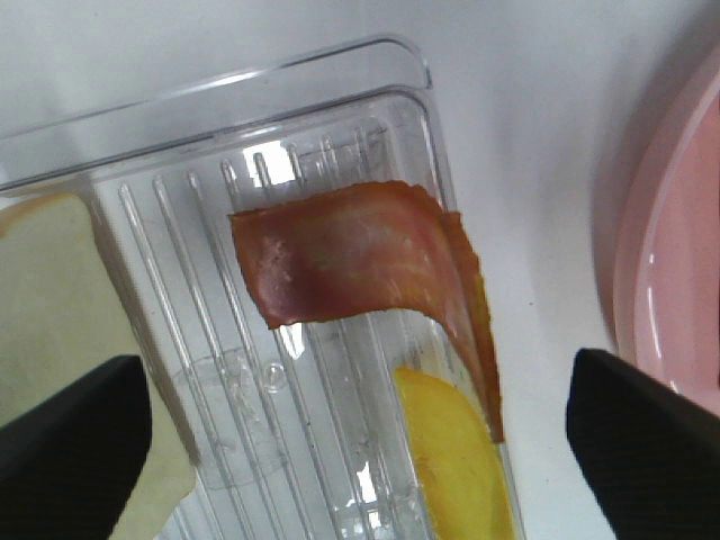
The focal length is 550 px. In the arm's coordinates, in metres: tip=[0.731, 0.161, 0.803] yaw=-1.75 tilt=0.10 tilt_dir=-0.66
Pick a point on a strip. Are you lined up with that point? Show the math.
Strip: pixel (374, 246)
Where the gripper would land: (345, 293)
Offset right in the picture ≈ 0.009 m
Offset up in the picture ≈ 0.017 m
Picture right, in the arm's axes = (cos(yaw), sin(yaw)) = (cos(-1.75), sin(-1.75)) = (-0.178, -0.984)
Picture up, in the arm's axes = (-sin(yaw), cos(yaw)) = (0.984, -0.178)
Move = offset right * picture right + offset up * picture up = 0.009 * (-0.178, -0.984) + 0.017 * (0.984, -0.178) = (0.015, -0.012) m
Goal = tip + move = (0.731, 0.161) + (0.015, -0.012) = (0.746, 0.149) m
Distance to move = sqrt(0.015^2 + (-0.012)^2) = 0.019 m
Lined up (within 0.02 m)? 0.019 < 0.02, so yes
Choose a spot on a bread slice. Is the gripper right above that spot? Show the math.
Bread slice: pixel (63, 315)
Where the gripper would land: (345, 293)
Offset right in the picture ≈ -0.076 m
Offset up in the picture ≈ 0.004 m
Picture right, in the arm's axes = (cos(yaw), sin(yaw)) = (cos(-1.75), sin(-1.75)) = (-0.178, -0.984)
Picture up, in the arm's axes = (-sin(yaw), cos(yaw)) = (0.984, -0.178)
Move = offset right * picture right + offset up * picture up = -0.076 * (-0.178, -0.984) + 0.004 * (0.984, -0.178) = (0.017, 0.074) m
Goal = tip + move = (0.731, 0.161) + (0.017, 0.074) = (0.748, 0.235) m
Distance to move = sqrt(0.017^2 + 0.074^2) = 0.076 m
Lined up (within 0.02 m)? 0.076 >= 0.02, so no
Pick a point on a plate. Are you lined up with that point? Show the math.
Plate: pixel (668, 241)
Where the gripper would land: (345, 293)
Offset right in the picture ≈ 0.107 m
Offset up in the picture ≈ 0.017 m
Picture right, in the arm's axes = (cos(yaw), sin(yaw)) = (cos(-1.75), sin(-1.75)) = (-0.178, -0.984)
Picture up, in the arm's axes = (-sin(yaw), cos(yaw)) = (0.984, -0.178)
Move = offset right * picture right + offset up * picture up = 0.107 * (-0.178, -0.984) + 0.017 * (0.984, -0.178) = (-0.002, -0.108) m
Goal = tip + move = (0.731, 0.161) + (-0.002, -0.108) = (0.729, 0.053) m
Distance to move = sqrt((-0.002)^2 + (-0.108)^2) = 0.108 m
Lined up (within 0.02 m)? 0.108 >= 0.02, so no
